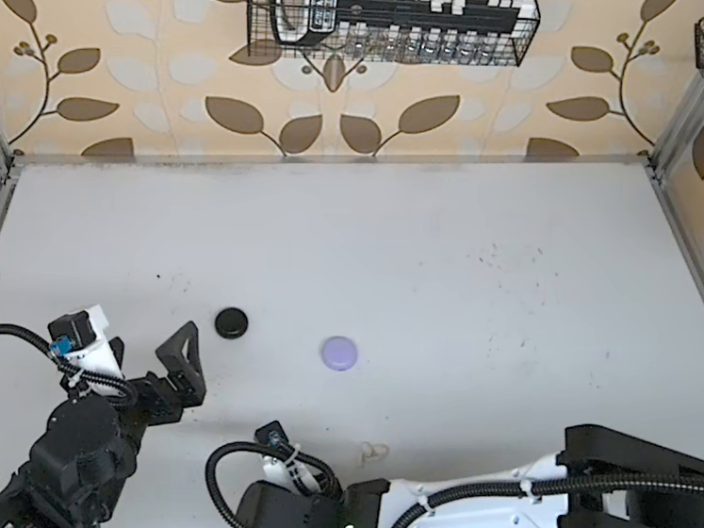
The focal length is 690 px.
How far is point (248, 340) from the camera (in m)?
1.010
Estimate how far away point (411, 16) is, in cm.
84.6
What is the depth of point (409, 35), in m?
0.878
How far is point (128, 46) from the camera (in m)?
1.086
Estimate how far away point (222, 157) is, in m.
1.239
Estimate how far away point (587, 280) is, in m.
1.070
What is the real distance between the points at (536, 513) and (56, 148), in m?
1.031
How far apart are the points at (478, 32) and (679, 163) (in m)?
0.591
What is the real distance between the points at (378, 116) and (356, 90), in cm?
7.3
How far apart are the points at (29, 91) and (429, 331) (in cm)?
75.5
